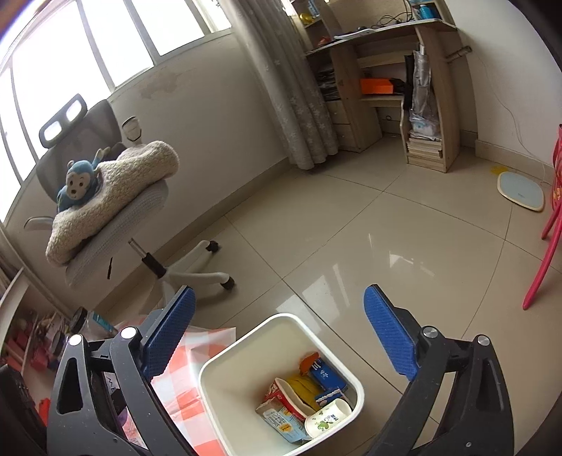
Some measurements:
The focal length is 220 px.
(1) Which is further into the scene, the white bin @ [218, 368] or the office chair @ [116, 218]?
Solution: office chair
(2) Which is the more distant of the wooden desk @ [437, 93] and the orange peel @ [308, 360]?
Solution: wooden desk
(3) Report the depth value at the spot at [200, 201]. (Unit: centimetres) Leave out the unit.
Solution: 128.1
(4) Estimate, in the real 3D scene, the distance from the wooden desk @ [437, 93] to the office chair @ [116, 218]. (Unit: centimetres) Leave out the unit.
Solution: 120.3
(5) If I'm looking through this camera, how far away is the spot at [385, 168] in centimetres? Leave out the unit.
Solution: 102.6
